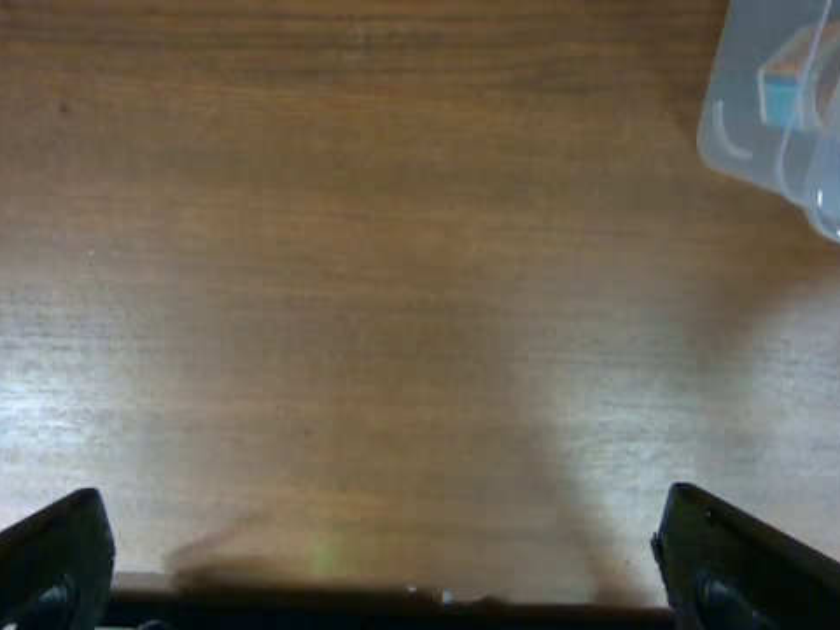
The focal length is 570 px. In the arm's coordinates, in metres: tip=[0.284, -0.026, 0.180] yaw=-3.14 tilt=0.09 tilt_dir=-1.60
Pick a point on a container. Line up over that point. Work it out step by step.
Container: pixel (814, 165)
Going straight down, the gripper lands at: (388, 244)
Offset right in the picture ≈ 0.131 m
Offset up in the picture ≈ 0.049 m
Picture right, in the arm's axes = (cos(yaw), sin(yaw)) = (cos(-3.14), sin(-3.14)) = (-1.000, -0.002)
Picture up, in the arm's axes = (-sin(yaw), cos(yaw)) = (0.002, -1.000)
Move = offset right · picture right + offset up · picture up = 0.131 · (-1.000, -0.002) + 0.049 · (0.002, -1.000) = (-0.131, -0.049) m
Goal = tip + move = (0.284, -0.026) + (-0.131, -0.049) = (0.153, -0.075) m
Distance to move = √((-0.131)² + (-0.049)²) = 0.140 m
Lined up before the move (within 0.02 m)? 0.140 ≥ 0.02, so no
